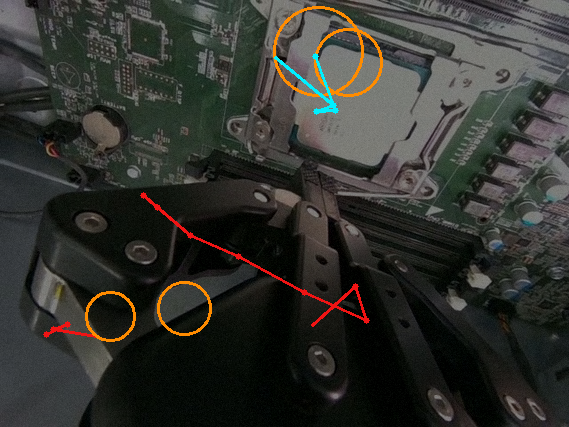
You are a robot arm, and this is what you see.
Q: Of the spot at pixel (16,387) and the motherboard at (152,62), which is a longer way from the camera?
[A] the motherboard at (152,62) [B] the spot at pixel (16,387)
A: A
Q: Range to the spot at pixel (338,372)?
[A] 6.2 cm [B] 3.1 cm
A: A
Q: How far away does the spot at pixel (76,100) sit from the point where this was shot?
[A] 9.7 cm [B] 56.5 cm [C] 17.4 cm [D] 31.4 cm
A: C
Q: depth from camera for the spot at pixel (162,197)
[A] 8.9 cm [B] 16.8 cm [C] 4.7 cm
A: A
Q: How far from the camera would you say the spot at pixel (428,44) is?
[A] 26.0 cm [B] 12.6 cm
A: B
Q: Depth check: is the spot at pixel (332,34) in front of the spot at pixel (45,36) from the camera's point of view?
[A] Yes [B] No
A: A
